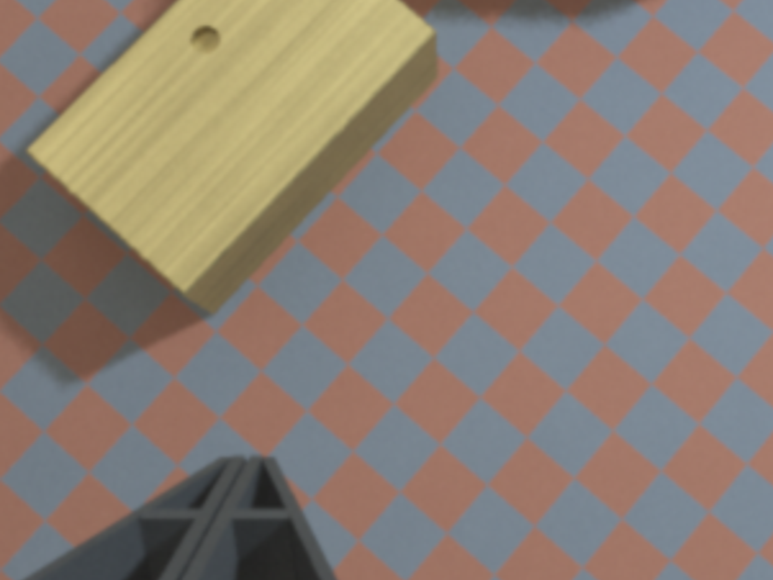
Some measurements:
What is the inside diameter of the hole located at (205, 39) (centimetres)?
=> 0.6
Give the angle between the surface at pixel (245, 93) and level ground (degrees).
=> 0
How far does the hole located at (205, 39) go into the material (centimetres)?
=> 0.3
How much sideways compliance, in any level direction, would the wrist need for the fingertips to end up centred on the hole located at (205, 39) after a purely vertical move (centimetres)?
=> 8.3
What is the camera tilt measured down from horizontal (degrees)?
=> 80
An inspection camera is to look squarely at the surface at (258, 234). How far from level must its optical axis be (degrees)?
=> 1
